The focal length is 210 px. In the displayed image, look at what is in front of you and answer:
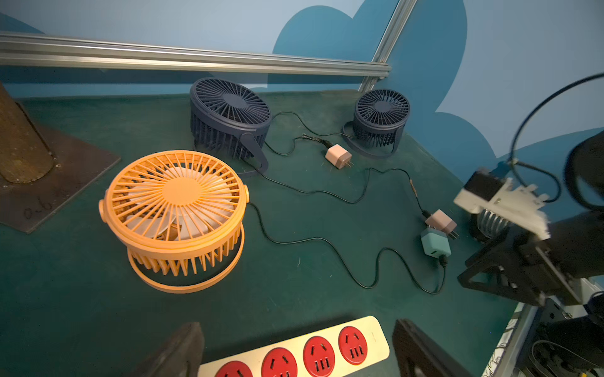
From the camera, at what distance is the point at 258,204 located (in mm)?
344

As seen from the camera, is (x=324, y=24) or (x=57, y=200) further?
(x=324, y=24)

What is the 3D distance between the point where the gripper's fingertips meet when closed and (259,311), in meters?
0.185

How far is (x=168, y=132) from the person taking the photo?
38.0cm

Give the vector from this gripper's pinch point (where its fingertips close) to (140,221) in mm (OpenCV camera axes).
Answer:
(-142, -33, 94)

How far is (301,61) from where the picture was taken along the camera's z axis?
52.6 cm

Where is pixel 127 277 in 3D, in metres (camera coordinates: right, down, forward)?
(-0.194, 0.081, 0.240)

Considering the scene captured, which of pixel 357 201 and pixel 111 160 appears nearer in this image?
pixel 111 160

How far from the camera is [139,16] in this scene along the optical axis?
1.230 ft

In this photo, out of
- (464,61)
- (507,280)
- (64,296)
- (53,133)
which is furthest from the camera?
(464,61)

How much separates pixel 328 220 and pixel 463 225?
0.331m

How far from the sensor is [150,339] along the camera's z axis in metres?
0.215

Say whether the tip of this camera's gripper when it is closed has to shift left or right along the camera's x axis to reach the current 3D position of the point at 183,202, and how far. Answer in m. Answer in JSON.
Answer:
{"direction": "left", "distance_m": 0.115}

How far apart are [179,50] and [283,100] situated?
24.1cm

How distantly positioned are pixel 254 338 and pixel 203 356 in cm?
5.3

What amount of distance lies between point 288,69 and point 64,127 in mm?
433

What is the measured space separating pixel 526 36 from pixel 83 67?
0.846 meters

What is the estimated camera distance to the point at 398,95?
49.3 centimetres

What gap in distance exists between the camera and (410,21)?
0.612 m

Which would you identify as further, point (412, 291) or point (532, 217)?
point (412, 291)

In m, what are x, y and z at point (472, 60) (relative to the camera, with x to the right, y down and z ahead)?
(0.431, -0.327, 0.523)

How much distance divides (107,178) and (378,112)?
514mm

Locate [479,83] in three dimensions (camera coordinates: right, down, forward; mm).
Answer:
(449, -273, 523)

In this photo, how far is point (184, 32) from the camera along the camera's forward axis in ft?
1.384

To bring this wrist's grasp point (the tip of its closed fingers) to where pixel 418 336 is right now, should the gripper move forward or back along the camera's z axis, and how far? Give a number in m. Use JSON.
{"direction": "back", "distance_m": 0.021}

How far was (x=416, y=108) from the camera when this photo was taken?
0.652 m

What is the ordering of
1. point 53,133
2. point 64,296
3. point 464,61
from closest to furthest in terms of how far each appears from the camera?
point 64,296 < point 53,133 < point 464,61
